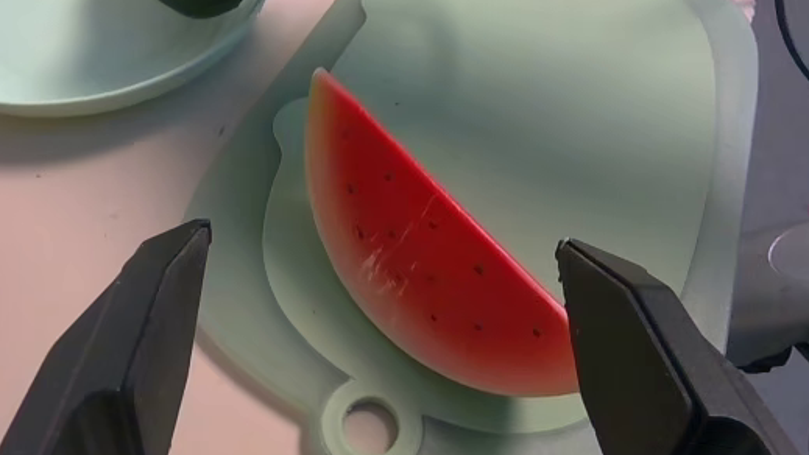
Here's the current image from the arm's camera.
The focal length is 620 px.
(1) How much distance separates the camera from the red watermelon wedge?
Solution: Roughly 18.1 cm
(2) Estimate the actual length of the red watermelon wedge.
Solution: Roughly 10.3 cm
